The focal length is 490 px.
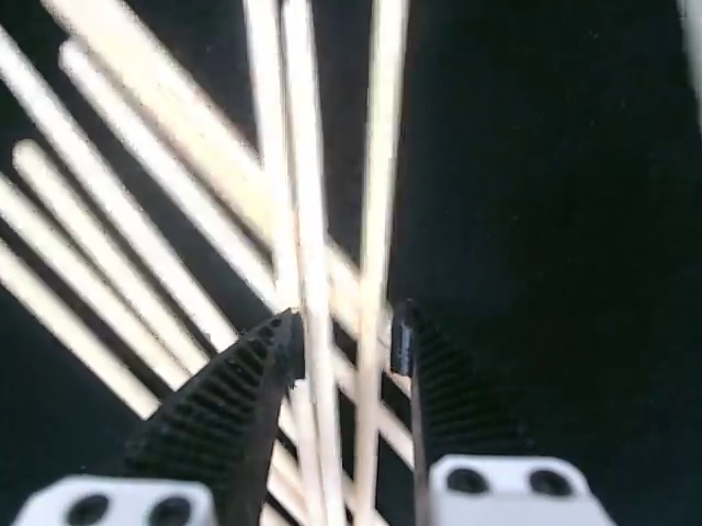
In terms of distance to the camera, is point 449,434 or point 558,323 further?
point 558,323

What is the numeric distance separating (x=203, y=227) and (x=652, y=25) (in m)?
0.119

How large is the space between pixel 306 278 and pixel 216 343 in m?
0.031

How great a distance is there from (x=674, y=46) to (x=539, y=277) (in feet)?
0.212

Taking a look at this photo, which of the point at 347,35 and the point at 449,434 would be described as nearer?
the point at 449,434

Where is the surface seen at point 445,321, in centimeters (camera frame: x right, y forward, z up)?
(2.3, 13.8, -1.6)

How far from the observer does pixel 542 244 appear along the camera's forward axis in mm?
132

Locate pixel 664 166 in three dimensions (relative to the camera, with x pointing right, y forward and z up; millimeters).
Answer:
(78, 128, 25)

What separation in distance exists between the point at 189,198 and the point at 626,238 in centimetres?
11.5

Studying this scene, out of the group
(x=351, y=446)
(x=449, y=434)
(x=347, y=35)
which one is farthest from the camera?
(x=351, y=446)

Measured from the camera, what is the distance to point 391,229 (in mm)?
129

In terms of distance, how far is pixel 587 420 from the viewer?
0.492ft

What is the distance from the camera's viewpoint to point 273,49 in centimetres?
11.4

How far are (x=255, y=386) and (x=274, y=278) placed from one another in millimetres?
34

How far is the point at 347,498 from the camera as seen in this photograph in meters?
0.155

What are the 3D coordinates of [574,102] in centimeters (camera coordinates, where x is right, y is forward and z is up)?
(5.2, 12.2, 3.9)

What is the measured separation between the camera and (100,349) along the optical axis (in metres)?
0.134

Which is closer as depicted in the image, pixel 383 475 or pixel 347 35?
pixel 347 35

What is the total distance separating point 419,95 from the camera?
119 millimetres

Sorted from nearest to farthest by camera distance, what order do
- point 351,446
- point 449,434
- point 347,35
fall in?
point 449,434, point 347,35, point 351,446

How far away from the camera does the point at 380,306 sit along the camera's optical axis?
0.135 m

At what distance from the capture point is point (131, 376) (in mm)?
137
